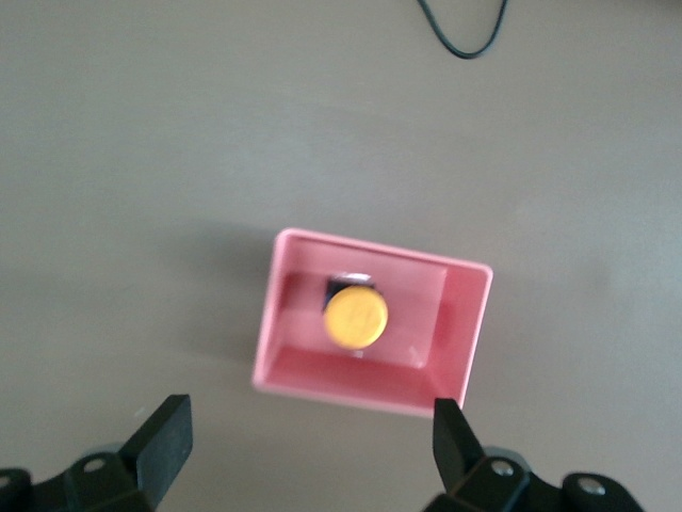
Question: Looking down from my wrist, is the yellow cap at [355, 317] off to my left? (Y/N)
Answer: N

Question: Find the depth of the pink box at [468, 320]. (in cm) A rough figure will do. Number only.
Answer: 29

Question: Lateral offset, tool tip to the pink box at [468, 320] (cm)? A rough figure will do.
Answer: right 10

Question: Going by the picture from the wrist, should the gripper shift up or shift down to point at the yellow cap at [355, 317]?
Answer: up

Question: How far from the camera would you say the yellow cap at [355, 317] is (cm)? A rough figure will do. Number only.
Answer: 26

